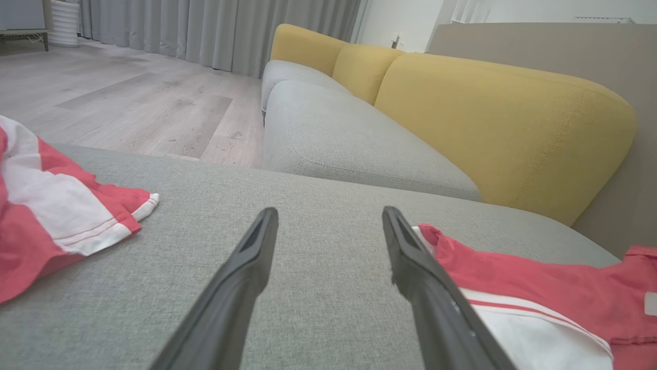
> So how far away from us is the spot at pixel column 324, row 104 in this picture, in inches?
roughly 38.3in
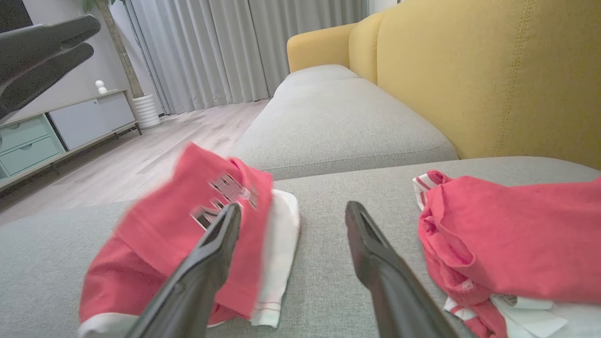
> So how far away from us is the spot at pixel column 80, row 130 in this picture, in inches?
roughly 82.7in
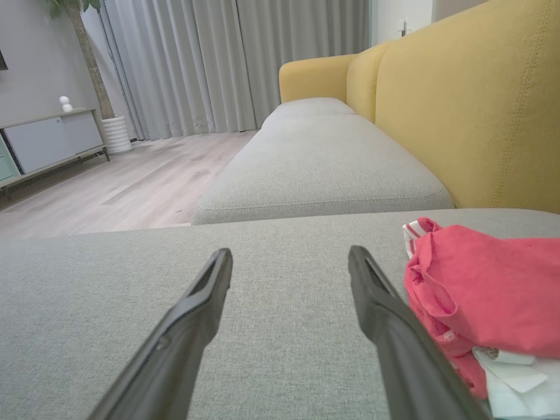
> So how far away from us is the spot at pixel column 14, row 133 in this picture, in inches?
roughly 77.8in
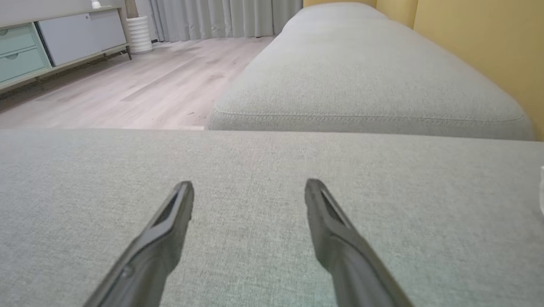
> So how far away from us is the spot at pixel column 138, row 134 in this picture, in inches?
roughly 13.7in
